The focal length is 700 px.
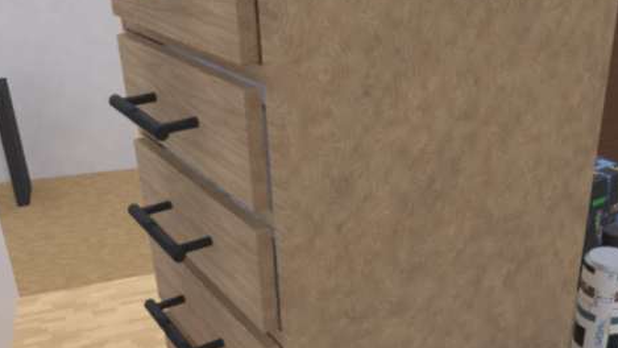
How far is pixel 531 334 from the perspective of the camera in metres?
0.643

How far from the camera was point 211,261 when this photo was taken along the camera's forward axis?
559 mm

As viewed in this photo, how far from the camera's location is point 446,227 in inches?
21.13

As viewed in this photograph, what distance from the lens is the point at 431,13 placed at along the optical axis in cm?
46.7
